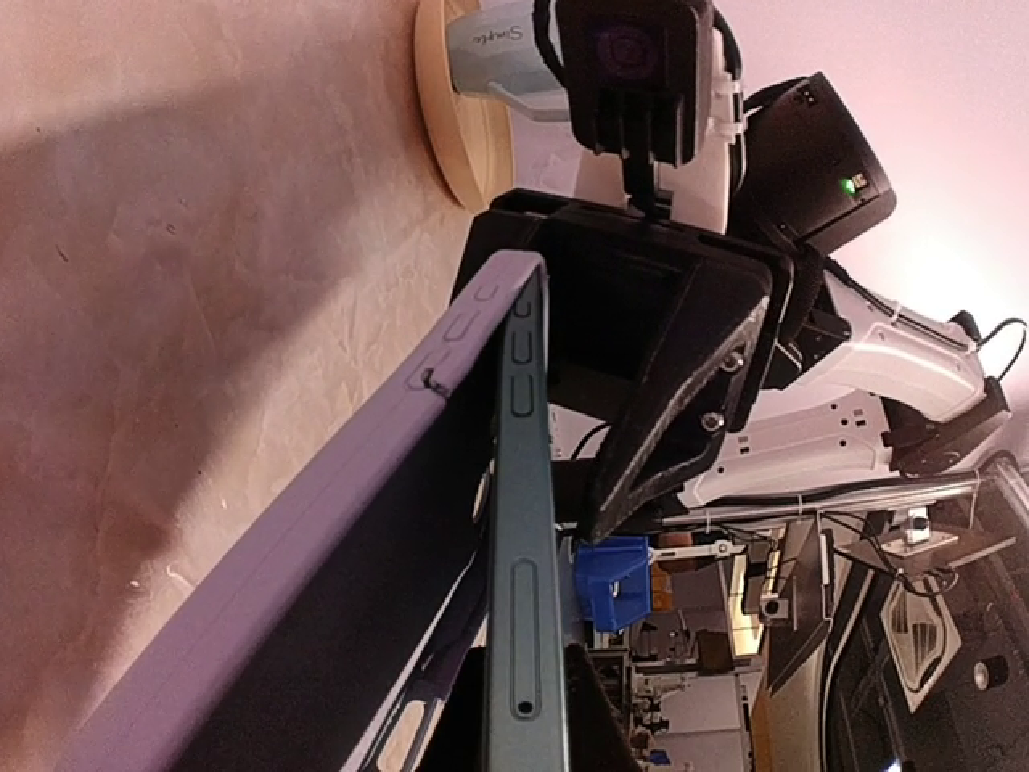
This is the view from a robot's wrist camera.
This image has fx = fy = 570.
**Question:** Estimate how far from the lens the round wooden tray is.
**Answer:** 42.5 cm

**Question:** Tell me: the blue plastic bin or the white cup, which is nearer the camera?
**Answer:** The white cup

